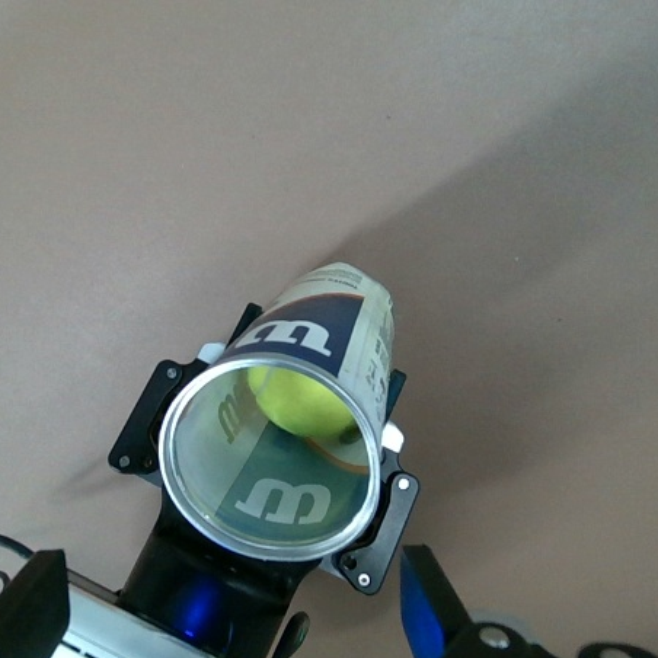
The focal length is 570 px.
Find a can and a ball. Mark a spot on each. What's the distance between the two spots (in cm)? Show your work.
Can: at (277, 491), depth: about 21.6 cm
Ball: at (293, 401), depth: about 23.5 cm
Offset across the image: about 3.4 cm
Depth offset = 23.5 - 21.6 = 1.9 cm
Total distance = sqrt(offset across the image^2 + depth offset^2) = sqrt(3.4^2 + 1.9^2) = 3.9 cm
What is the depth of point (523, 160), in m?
0.326
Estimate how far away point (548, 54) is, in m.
0.306
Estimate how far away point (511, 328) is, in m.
0.361
